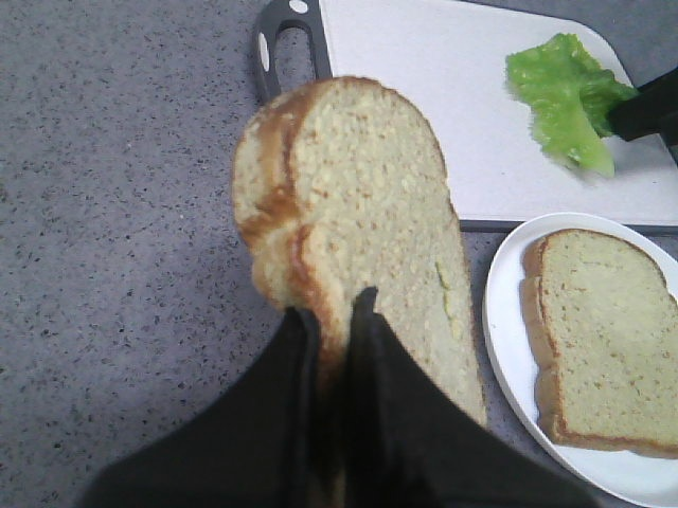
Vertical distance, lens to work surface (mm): 268
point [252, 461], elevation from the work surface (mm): 202
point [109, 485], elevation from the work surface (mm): 202
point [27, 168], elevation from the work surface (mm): 0
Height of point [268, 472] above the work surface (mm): 204
